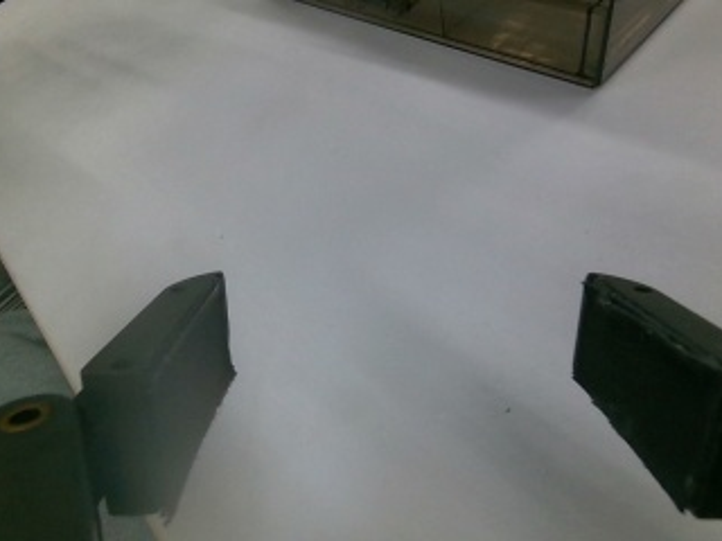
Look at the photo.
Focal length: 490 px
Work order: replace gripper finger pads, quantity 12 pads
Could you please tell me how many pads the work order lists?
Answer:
The work order lists 12 pads.
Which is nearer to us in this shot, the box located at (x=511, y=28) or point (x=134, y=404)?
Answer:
Point (x=134, y=404).
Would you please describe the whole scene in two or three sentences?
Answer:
Two dark gripper fingers reach in from the left and right sides over a plain, pale surface. Part of a smoky, transparent box is visible at the top, and the surface's edge shows at the lower left. The space between the fingers is empty apart from soft shadows and a few tiny specks.
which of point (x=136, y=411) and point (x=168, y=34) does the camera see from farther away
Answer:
Point (x=168, y=34).
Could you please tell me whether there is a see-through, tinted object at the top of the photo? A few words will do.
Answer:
Yes, there is.
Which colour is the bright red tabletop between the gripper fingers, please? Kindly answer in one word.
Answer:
White
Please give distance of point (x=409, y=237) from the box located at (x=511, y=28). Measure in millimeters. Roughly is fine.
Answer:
~105 mm.
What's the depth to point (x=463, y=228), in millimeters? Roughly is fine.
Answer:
~177 mm.
